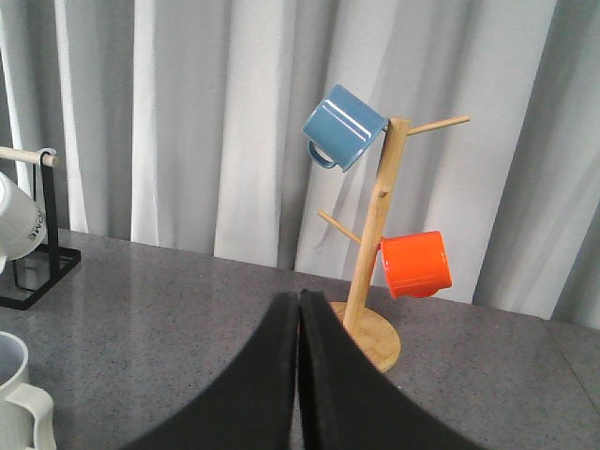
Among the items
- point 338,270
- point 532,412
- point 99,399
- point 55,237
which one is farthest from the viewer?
point 338,270

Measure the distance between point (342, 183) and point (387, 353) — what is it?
0.237 meters

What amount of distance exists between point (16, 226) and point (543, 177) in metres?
0.661

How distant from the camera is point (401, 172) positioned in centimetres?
67.1

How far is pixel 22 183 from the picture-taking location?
67.9 cm

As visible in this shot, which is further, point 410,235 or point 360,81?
point 360,81

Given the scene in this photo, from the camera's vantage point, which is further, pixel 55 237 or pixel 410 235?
pixel 55 237

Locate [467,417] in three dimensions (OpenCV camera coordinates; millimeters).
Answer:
(185, 221, 507)

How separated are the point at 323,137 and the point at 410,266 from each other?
0.562ft

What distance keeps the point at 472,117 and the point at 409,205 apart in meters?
0.158

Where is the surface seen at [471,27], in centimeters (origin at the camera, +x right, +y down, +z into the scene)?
(21.4, -22.9, 57.1)

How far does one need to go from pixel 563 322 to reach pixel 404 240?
0.379 metres

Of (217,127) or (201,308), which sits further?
(217,127)

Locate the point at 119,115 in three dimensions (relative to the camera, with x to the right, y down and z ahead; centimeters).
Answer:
(-26.7, -14.8, 70.0)

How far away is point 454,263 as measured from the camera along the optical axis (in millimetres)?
689

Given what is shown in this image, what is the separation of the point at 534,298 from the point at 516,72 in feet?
1.128

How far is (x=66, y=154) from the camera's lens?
27.46 inches

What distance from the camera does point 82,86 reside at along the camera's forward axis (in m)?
0.657

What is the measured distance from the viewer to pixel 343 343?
0.087 meters

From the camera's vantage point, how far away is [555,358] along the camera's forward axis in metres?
0.626

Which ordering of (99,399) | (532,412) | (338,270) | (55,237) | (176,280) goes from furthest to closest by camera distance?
(338,270) > (176,280) > (55,237) > (532,412) > (99,399)

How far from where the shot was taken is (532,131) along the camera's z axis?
61.9 centimetres

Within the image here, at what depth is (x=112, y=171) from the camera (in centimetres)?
73.7
